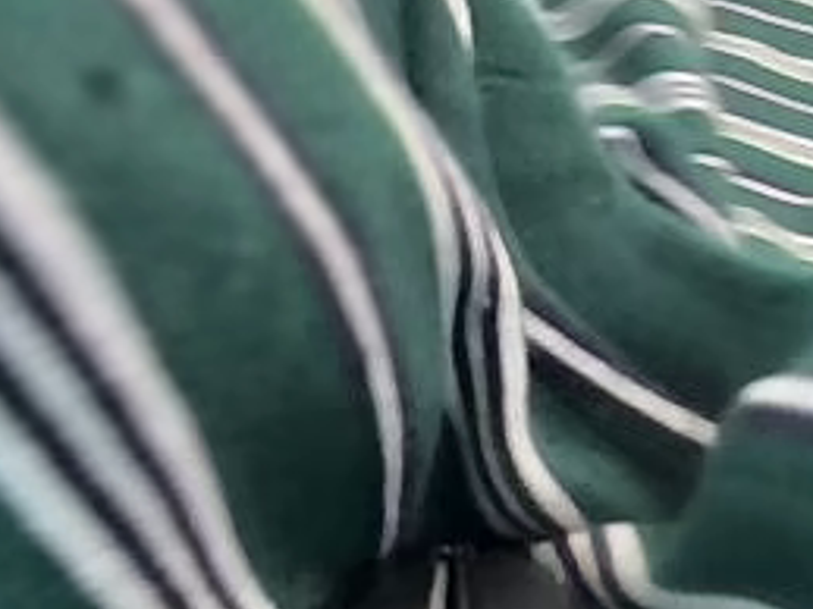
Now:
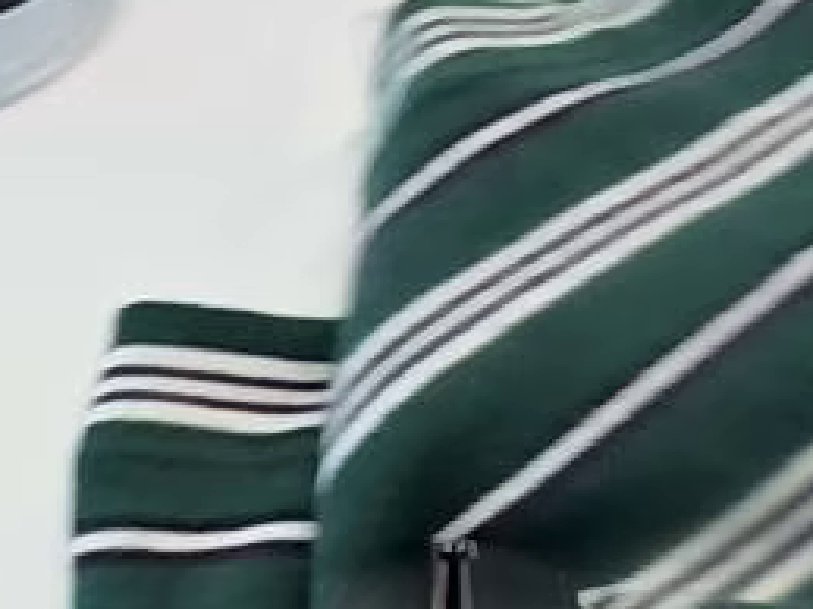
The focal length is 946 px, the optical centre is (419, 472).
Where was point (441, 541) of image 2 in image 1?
moved
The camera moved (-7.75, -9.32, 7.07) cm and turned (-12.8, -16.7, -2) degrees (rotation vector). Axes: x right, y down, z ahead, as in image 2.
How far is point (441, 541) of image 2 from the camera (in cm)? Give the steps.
Match in image 1: it moved, so can't triangulate
Depth by eye ~ 8.9 cm
